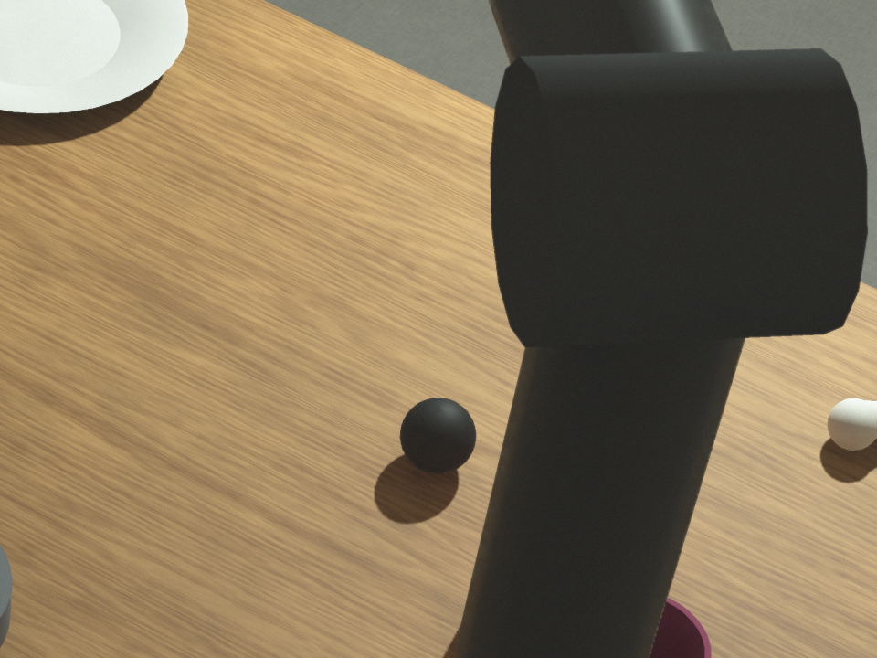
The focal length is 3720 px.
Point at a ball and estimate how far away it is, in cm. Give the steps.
Pixel: (438, 435)
Edge pixels: (438, 397), (438, 473)
Apparent size = 473 - 397 = 76 px
True size ≈ 3.9 cm
Distance = focal length · true size / apparent size = 3720 · 3.9 / 76 = 190.9 cm
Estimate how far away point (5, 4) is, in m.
2.179
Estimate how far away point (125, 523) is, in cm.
189.2
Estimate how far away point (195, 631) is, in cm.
184.4
